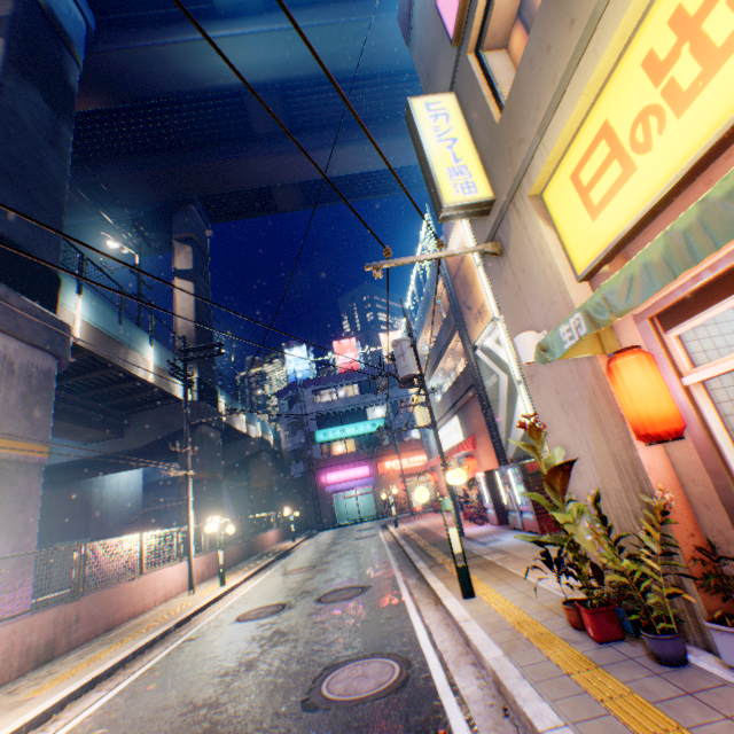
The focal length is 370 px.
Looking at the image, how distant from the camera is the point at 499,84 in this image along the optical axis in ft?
19.0

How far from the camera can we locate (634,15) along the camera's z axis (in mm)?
3168

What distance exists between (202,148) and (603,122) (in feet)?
90.5

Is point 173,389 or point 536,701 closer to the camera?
point 536,701

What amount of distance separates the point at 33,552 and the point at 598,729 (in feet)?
33.5

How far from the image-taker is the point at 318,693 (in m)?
4.66

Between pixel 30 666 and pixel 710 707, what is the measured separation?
10.9m

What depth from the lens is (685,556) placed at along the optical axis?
358cm

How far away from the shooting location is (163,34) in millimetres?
18047

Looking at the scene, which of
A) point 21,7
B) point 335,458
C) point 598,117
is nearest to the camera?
point 598,117

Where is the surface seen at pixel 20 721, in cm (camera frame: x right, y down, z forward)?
(-482, 493, 510)

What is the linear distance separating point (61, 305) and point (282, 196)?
20.5 metres

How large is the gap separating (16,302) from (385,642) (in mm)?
12725

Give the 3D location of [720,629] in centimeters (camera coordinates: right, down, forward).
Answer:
(307, 227, 319)

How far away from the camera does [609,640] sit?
403 cm

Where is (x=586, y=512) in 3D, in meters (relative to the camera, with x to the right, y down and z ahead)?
(2.54, 1.68, 4.25)

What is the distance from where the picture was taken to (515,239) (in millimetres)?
5547

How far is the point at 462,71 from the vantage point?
6258mm

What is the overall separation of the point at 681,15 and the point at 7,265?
14.6 metres

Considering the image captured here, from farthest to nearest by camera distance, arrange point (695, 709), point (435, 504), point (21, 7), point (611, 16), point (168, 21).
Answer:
point (435, 504) > point (168, 21) > point (21, 7) > point (611, 16) > point (695, 709)

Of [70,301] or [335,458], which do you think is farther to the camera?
[335,458]

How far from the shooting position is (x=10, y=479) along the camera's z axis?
30.7 feet

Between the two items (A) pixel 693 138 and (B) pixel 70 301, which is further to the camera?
(B) pixel 70 301
